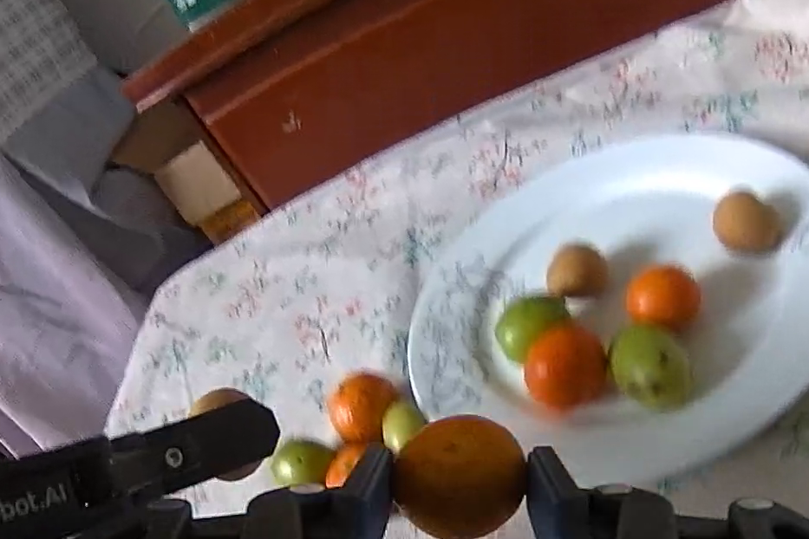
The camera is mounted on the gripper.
When shrinking the frame from the right edge only, which survives the crop longest, the orange near (x=461, y=475) or the green fruit near (x=649, y=366)?
Answer:
The orange
To protect a centred gripper from the brown round fruit near (x=746, y=224), on which side should a bumper pad go, left or right?
Answer:
Right
Suppose someone rolled the green fruit near (x=649, y=366) directly at the orange near (x=461, y=475). Would it head toward the left or right of the photo?
Answer:
Left
